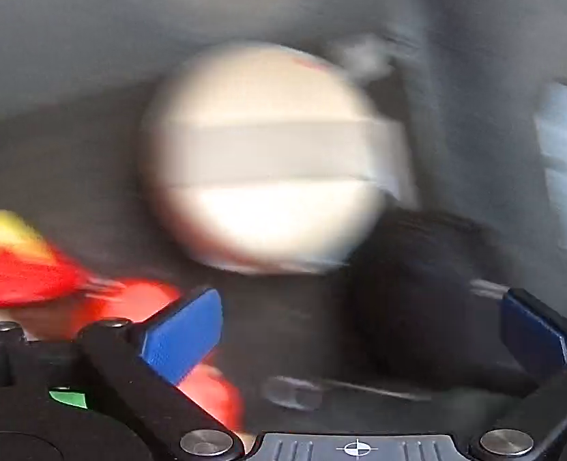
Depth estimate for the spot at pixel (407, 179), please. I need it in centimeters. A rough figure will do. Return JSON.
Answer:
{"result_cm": 26}
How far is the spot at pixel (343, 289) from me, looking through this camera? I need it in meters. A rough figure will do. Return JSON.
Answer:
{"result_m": 0.26}
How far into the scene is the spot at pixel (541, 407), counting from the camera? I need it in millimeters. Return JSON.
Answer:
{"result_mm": 69}
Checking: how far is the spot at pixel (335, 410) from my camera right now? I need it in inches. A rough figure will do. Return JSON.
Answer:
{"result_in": 11}
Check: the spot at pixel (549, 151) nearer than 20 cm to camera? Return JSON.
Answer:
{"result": false}
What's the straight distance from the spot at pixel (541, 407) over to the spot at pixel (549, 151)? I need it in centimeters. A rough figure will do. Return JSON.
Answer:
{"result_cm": 25}
